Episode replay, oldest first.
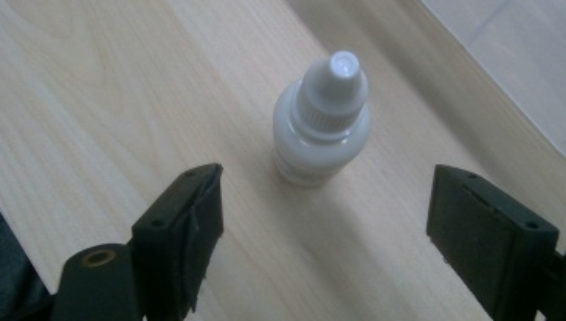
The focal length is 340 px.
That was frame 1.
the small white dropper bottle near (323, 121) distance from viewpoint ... 85 millimetres
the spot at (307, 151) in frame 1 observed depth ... 99 millimetres
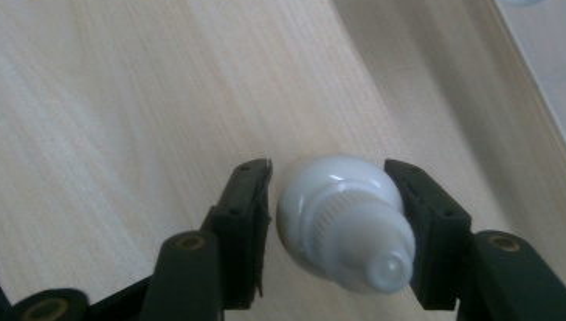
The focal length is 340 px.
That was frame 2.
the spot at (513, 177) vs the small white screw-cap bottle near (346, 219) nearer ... the small white screw-cap bottle near (346, 219)
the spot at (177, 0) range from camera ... 123 millimetres
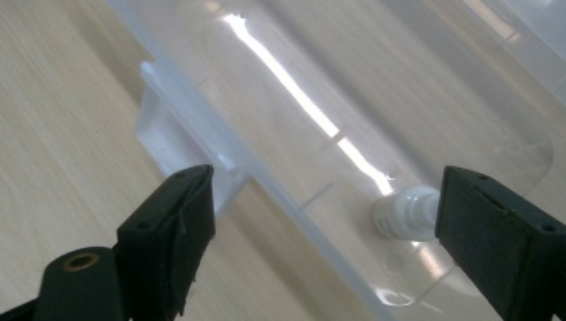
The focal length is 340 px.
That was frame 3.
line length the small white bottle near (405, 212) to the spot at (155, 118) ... 140 millimetres
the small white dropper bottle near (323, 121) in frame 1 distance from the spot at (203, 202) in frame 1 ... 35 millimetres
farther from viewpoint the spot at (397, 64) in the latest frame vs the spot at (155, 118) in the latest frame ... the spot at (397, 64) in the latest frame
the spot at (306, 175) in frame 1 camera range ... 124 millimetres
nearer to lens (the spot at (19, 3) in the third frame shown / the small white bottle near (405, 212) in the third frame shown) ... the small white bottle near (405, 212) in the third frame shown
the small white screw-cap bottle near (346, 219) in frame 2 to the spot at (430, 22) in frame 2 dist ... 95 millimetres
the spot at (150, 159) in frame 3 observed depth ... 239 millimetres
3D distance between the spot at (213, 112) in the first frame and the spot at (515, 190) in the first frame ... 142 millimetres
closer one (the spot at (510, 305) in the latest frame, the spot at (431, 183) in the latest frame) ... the spot at (510, 305) in the latest frame
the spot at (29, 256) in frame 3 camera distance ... 227 millimetres
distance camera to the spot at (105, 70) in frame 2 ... 123 millimetres
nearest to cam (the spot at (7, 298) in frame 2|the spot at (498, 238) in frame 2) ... the spot at (498, 238) in frame 2
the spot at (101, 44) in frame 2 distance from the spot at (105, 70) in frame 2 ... 9 millimetres
